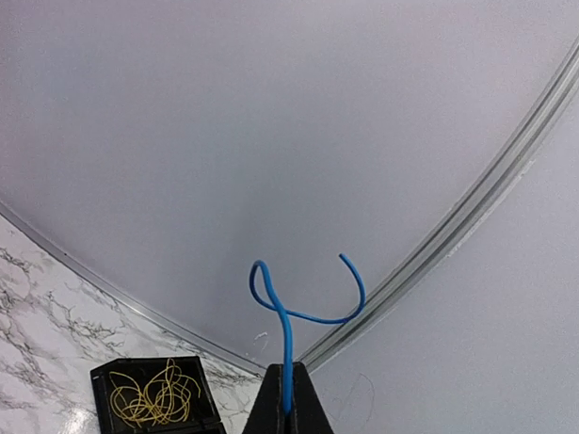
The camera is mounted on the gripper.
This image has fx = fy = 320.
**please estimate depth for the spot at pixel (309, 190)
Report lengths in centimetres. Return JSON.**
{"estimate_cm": 46.3}

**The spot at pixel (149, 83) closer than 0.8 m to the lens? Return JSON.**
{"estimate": true}

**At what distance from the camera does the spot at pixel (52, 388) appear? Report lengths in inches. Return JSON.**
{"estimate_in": 14.2}

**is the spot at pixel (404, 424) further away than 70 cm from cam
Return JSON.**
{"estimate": false}

